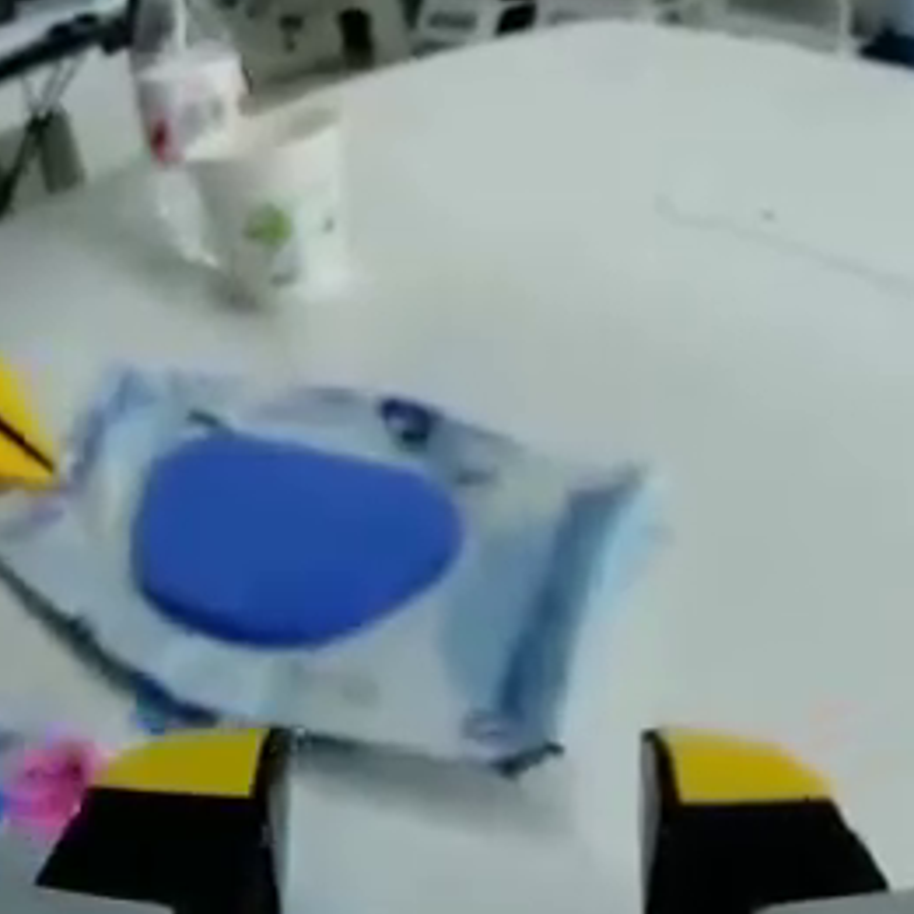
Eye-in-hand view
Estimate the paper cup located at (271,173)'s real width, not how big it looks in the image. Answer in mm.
Around 60 millimetres across.
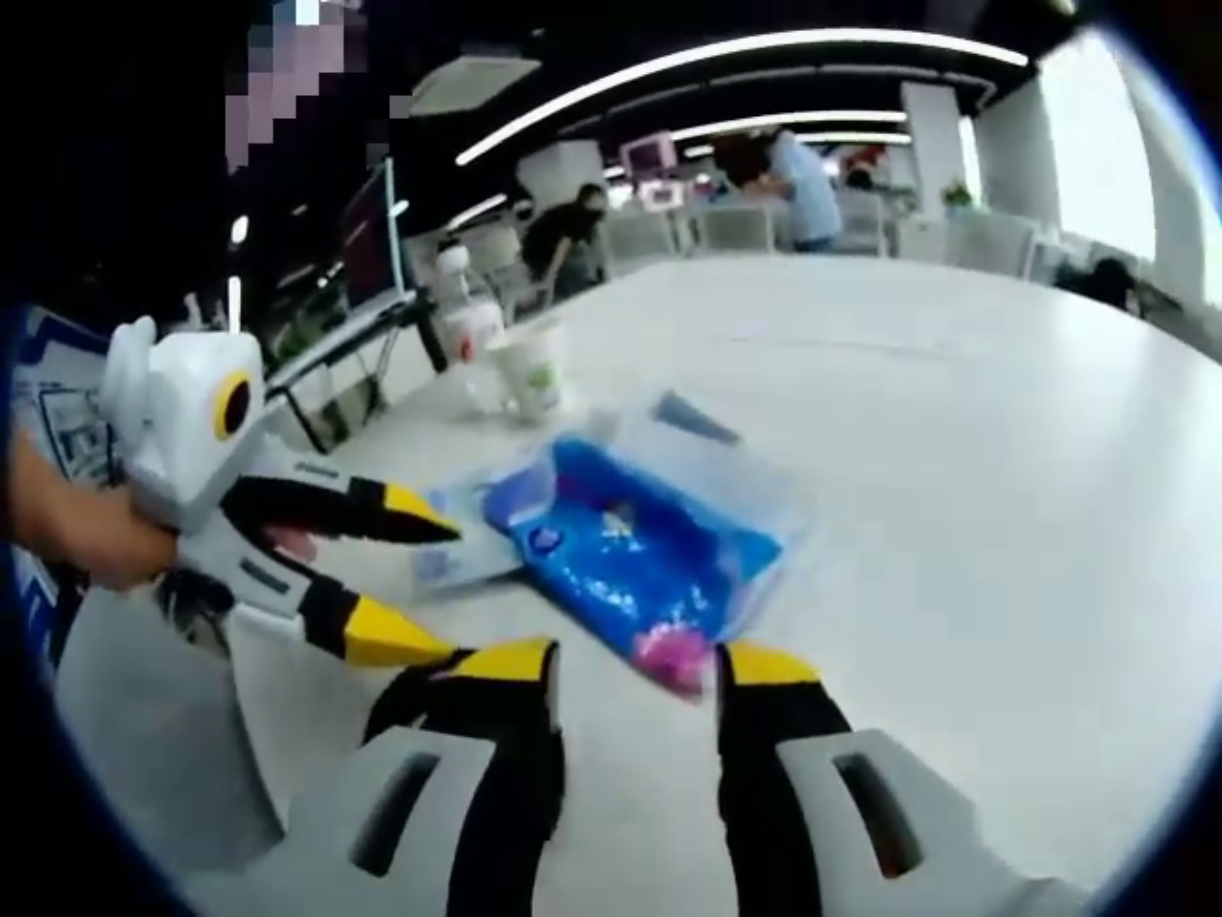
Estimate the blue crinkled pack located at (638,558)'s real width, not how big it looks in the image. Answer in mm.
Around 74 millimetres across.
